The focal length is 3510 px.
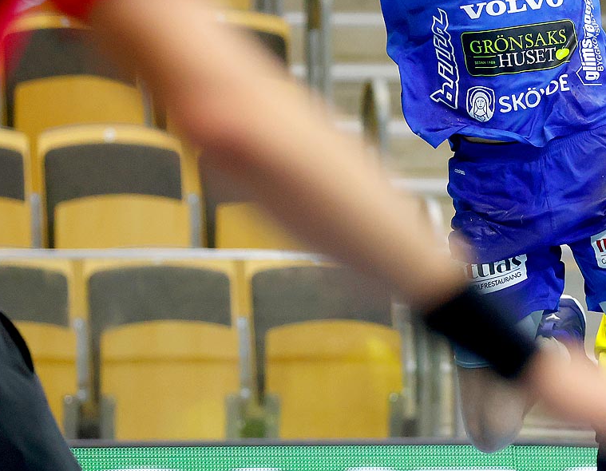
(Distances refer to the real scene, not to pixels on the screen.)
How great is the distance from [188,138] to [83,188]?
12.5 m

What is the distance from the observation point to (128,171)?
1492cm

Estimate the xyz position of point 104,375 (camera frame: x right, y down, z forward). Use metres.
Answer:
(-0.71, 0.50, 12.53)

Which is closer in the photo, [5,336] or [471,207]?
[5,336]

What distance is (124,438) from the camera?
12.2 metres

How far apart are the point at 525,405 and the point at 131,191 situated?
6634 mm

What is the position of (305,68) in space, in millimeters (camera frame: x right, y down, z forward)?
(12, -861, 18085)

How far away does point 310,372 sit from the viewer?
12.6 m

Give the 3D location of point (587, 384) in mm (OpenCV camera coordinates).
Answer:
(206, 108, 2545)

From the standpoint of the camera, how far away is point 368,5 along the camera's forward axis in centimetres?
2086

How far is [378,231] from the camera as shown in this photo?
90.7 inches

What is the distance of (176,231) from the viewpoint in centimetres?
1500

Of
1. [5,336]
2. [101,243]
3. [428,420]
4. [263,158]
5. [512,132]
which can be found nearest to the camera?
[263,158]

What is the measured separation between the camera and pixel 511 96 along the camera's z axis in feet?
28.8

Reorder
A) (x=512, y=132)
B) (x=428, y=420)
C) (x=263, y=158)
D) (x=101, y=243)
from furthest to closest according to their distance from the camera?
(x=101, y=243) > (x=428, y=420) > (x=512, y=132) > (x=263, y=158)

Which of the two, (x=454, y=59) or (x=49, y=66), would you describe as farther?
(x=49, y=66)

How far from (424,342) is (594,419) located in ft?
30.0

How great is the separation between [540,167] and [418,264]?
257 inches

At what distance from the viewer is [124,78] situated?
2.48 meters

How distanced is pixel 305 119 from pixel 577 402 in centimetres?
35

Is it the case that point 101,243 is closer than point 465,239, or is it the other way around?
point 465,239

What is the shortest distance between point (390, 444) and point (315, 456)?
25cm

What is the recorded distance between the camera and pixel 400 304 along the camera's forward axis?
2.45 metres
